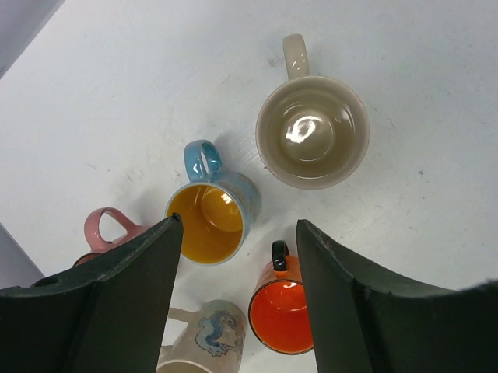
<question>To put a marker next to the cream mug at column 312, row 126 on the side farthest from the pink smiley-printed mug at column 99, row 245, should it go on the right or left of the cream mug at column 312, row 126 in the photo?</question>
<answer>right</answer>
<question>If the arms must not cross, with one working from the image's left and the other from its right, which object goes to the right arm, the pink smiley-printed mug at column 99, row 245 or the blue design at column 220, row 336?</question>
<answer>the blue design</answer>
<question>Zoomed in at the top of this image and scrolling down, which of the cream mug at column 312, row 126 or the pink smiley-printed mug at column 99, row 245 comes into view first?</question>
<answer>the cream mug</answer>
<question>If the cream mug at column 312, row 126 were pushed farther away from the gripper in the camera view, which side of the gripper would it end up on, right or left?</question>
<answer>right</answer>
